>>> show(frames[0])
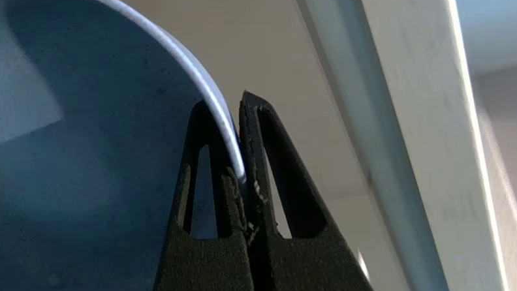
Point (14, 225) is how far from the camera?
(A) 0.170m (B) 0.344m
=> (A)
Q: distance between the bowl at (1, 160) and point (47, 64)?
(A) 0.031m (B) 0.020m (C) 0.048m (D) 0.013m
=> (C)
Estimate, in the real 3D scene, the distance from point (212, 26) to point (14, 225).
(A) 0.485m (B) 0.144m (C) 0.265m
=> (B)
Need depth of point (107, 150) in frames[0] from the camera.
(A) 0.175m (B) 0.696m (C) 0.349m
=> (A)
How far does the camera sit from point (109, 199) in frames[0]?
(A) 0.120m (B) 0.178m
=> (B)
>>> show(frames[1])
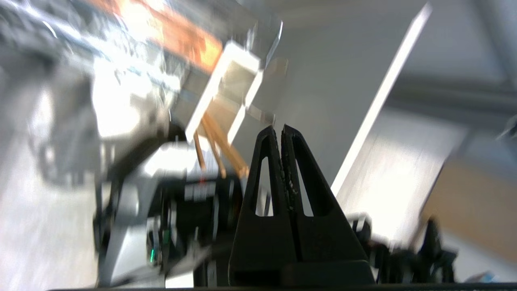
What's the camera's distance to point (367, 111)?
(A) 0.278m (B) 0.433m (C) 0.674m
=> (A)
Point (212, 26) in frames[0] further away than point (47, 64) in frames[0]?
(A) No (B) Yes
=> (B)
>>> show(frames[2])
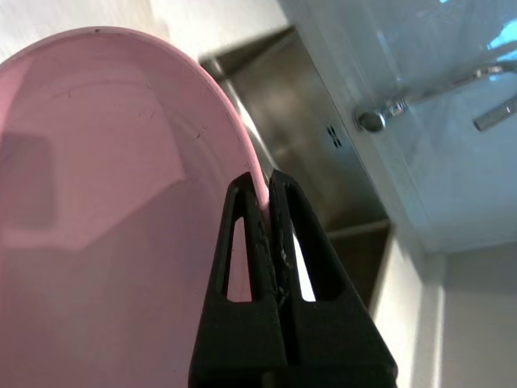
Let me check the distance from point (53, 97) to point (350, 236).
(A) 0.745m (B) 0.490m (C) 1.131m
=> (A)
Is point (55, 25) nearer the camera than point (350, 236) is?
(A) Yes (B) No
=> (A)
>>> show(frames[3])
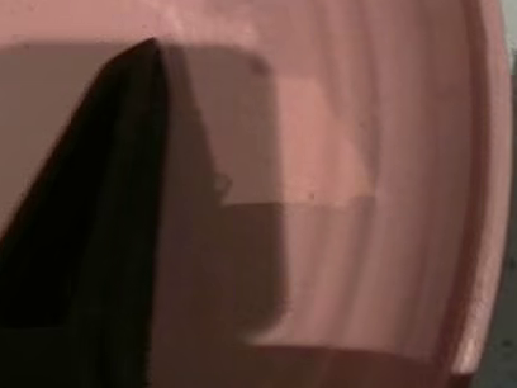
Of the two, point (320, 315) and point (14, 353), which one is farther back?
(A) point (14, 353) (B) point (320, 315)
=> (B)
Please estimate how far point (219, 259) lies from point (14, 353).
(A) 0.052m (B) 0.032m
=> (A)
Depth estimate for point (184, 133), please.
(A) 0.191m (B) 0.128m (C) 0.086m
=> (B)
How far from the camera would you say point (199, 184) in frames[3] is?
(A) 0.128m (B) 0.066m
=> (A)
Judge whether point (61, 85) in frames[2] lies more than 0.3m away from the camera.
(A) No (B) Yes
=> (A)
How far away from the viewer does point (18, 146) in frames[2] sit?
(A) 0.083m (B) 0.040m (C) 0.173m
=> (C)
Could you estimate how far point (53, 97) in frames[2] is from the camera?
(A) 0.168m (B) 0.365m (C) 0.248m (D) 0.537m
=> (A)
